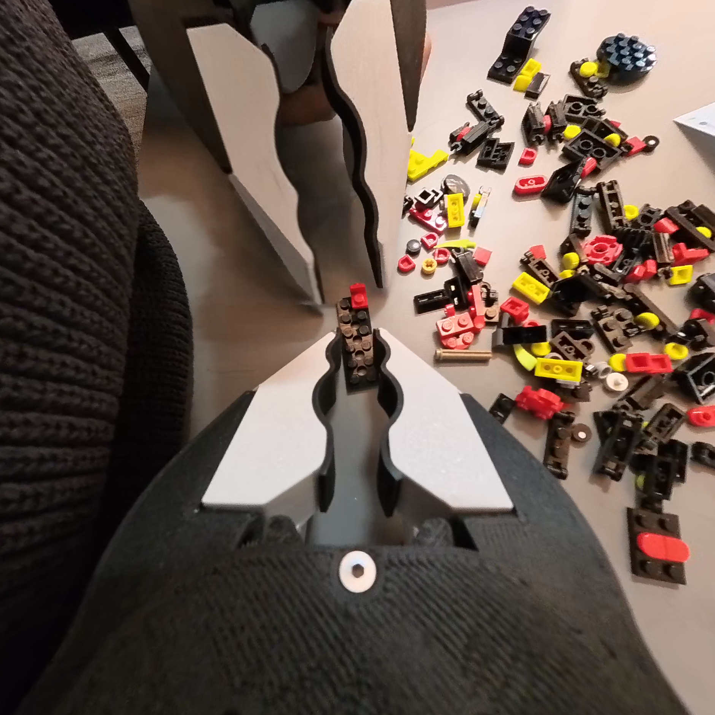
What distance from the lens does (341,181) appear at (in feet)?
0.607

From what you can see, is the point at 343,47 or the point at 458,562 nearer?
the point at 458,562

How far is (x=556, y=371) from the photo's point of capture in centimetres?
13.0

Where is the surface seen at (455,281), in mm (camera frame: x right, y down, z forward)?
(50, -38, 157)

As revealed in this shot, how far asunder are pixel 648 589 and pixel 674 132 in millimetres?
224

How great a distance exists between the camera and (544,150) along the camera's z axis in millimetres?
174

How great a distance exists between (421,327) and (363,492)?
0.083 metres

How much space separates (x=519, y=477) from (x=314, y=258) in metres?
0.113

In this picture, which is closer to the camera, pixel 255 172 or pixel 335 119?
pixel 255 172

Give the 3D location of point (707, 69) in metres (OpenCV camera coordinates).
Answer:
(0.199, -0.163, 0.175)

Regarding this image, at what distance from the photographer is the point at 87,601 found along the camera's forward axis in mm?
50

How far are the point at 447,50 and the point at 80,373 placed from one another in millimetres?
272

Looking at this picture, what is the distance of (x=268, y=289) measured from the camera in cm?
17.1

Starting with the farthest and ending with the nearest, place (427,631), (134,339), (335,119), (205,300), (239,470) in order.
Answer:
(335,119)
(205,300)
(134,339)
(239,470)
(427,631)

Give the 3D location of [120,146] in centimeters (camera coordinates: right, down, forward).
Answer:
(-8.0, -7.1, 10.5)

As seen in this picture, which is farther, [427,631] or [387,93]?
[387,93]

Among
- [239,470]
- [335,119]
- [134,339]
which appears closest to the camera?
[239,470]

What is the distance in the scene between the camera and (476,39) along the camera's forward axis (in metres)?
0.202

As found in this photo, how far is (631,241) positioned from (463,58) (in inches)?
6.33

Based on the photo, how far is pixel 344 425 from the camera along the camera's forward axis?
14.6cm

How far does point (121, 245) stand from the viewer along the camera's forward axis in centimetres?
9.6

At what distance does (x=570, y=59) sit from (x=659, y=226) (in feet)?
0.417

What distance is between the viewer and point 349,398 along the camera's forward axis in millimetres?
149
